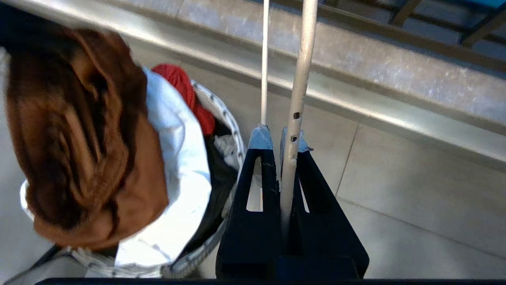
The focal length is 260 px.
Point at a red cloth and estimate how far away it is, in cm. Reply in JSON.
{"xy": [172, 72], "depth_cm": 43.3}
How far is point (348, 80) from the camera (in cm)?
53.2
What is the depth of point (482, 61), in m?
0.465
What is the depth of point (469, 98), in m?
0.489
